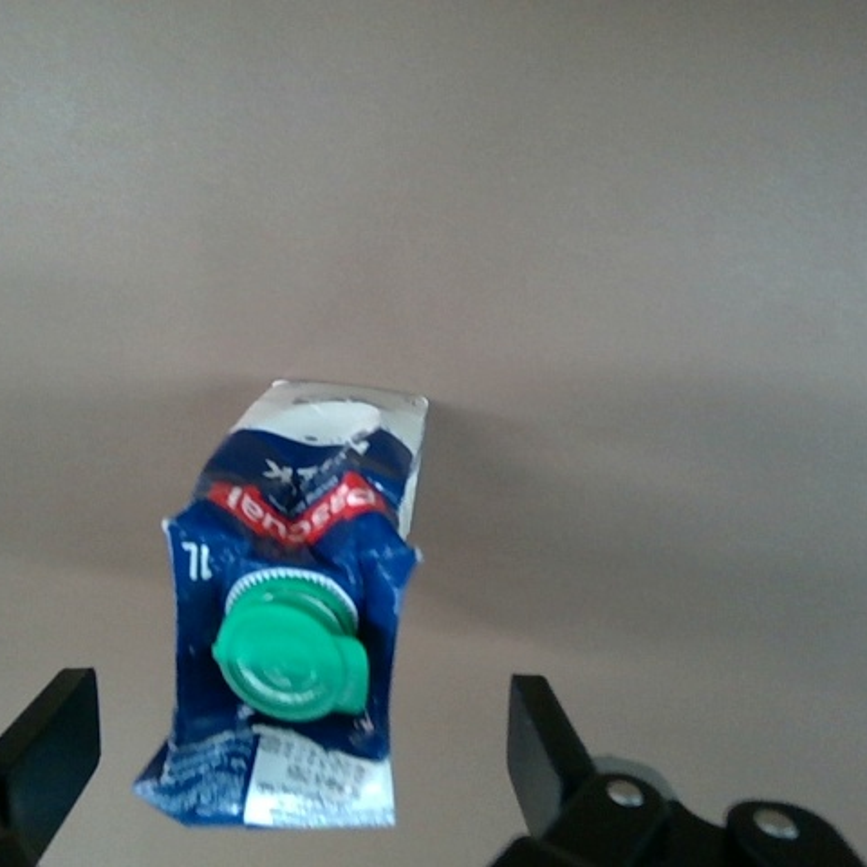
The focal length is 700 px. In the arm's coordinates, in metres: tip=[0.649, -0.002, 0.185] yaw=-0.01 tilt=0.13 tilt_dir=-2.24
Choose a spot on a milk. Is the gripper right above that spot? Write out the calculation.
Milk: pixel (295, 596)
Spot straight below the gripper: (310, 690)
Gap right in the picture ≈ -0.001 m
Gap up in the picture ≈ 0.027 m
Picture right, in the arm's axes = (cos(yaw), sin(yaw)) = (cos(-0.01), sin(-0.01)) = (1.000, -0.010)
Picture up, in the arm's axes = (-sin(yaw), cos(yaw)) = (0.010, 1.000)
Move = gap right × picture right + gap up × picture up = -0.001 × (1.000, -0.010) + 0.027 × (0.010, 1.000) = (-0.001, 0.027) m
Target = tip + move = (0.649, -0.002) + (-0.001, 0.027) = (0.648, 0.025) m
Distance to move = √((-0.001)² + 0.027²) = 0.027 m
Lined up (within 0.02 m)? 0.027 ≥ 0.02, so no
